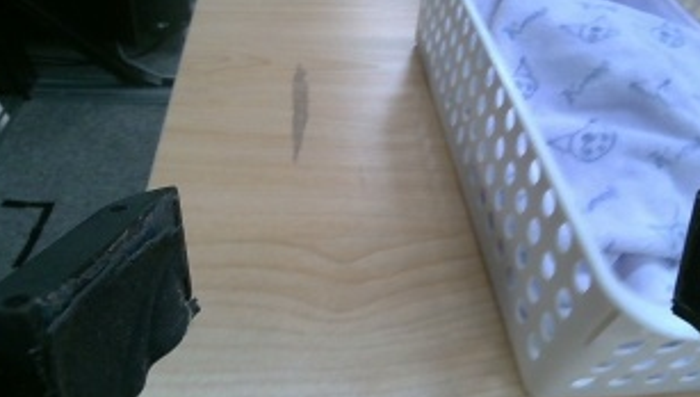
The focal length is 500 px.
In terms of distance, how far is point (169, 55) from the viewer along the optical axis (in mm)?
1355

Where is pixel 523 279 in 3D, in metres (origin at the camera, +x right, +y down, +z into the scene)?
(0.067, 0.031, 0.186)

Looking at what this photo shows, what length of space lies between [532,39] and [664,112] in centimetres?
8.5

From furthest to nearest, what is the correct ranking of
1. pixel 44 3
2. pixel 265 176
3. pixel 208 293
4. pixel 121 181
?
1. pixel 44 3
2. pixel 121 181
3. pixel 265 176
4. pixel 208 293

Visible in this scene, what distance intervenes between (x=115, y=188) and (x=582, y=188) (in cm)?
107.1

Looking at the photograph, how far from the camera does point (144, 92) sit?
1319 mm

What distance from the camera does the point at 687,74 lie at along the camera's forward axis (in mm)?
247

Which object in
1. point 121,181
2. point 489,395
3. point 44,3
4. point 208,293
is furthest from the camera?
point 44,3

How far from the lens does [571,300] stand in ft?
0.498

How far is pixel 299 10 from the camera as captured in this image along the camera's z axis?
37.8 centimetres

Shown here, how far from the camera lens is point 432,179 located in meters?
0.267

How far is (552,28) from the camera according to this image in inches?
10.38

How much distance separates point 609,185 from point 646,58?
0.258 feet

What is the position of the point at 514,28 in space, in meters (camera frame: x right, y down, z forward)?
(0.095, -0.098, 0.280)

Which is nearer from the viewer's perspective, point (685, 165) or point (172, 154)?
point (685, 165)

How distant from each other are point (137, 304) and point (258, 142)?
0.206m

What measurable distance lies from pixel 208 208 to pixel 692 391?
225 millimetres

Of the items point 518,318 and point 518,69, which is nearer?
point 518,318

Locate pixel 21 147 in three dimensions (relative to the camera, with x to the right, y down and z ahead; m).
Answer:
(-0.736, -0.116, 1.154)

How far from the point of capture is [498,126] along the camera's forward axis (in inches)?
8.01

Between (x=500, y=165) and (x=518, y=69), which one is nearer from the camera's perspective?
(x=500, y=165)

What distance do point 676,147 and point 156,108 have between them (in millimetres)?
1262

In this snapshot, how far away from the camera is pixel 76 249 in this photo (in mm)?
68
